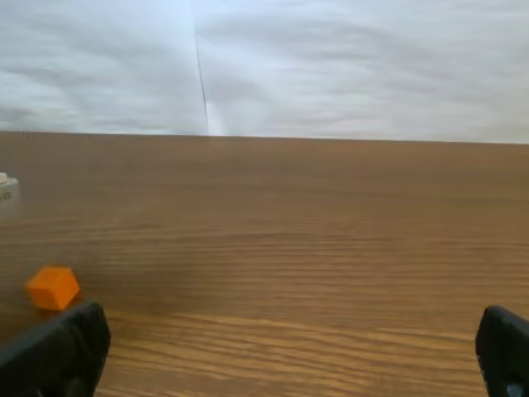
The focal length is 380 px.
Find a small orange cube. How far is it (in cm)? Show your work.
Location: (53, 286)
Edges: (35, 305), (72, 269)
Span in pixels = sqrt((72 - 35)^2 + (305 - 269)^2) = 52 px
Physical span ≈ 4.3 cm
Distance = focal length * physical span / span in pixels = 380 * 4.3 / 52 = 31.4 cm
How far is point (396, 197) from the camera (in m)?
0.475
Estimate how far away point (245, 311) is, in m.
0.325
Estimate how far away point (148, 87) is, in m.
0.628
